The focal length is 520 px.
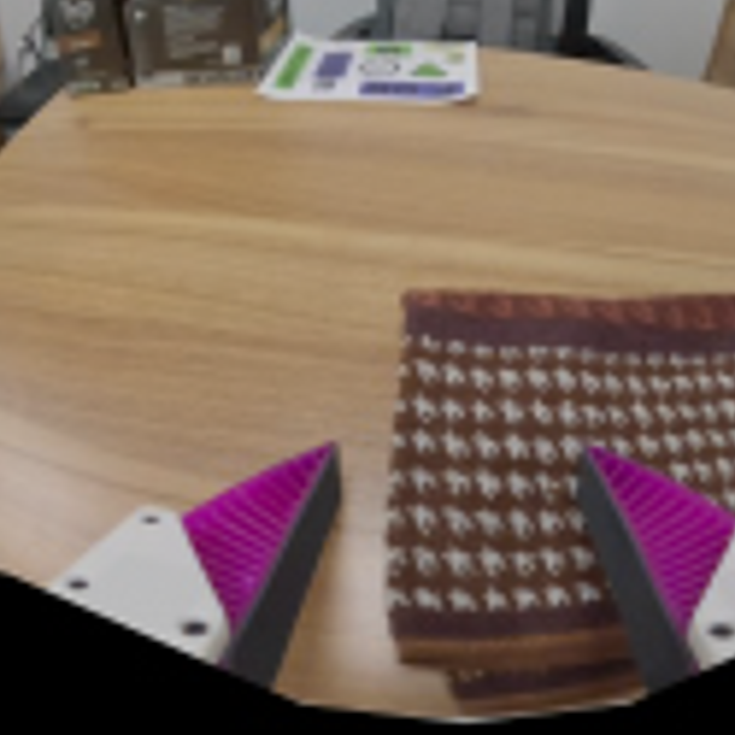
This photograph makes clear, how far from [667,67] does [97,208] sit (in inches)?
68.24

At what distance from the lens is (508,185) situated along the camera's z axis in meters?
0.31

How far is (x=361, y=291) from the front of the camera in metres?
0.27

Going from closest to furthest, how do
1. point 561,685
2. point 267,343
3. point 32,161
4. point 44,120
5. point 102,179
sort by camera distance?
point 561,685
point 267,343
point 102,179
point 32,161
point 44,120

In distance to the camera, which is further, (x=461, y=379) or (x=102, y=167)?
(x=102, y=167)

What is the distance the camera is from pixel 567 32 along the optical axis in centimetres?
80.2

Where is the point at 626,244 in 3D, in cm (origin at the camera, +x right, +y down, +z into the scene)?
(15.8, -7.2, 28.1)

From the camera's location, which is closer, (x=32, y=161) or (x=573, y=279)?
(x=573, y=279)

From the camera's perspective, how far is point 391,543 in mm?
177

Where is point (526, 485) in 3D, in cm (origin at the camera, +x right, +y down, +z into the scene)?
(5.9, 4.8, 19.1)

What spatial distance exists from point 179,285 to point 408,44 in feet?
1.17

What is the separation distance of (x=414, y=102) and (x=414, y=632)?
1.237 feet

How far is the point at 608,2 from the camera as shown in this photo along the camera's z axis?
3.751 feet

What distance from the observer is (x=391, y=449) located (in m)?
0.22

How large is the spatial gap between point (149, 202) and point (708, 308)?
1.168 ft

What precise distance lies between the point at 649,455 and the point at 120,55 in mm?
536

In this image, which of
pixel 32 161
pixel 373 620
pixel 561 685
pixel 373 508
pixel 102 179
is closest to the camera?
pixel 561 685

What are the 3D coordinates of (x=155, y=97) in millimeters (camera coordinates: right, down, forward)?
(-214, -239, 411)

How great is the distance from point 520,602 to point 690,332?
15.9 cm

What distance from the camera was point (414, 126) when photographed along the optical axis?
0.36 metres

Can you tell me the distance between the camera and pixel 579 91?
38.9 centimetres

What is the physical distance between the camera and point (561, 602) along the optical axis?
0.16 meters
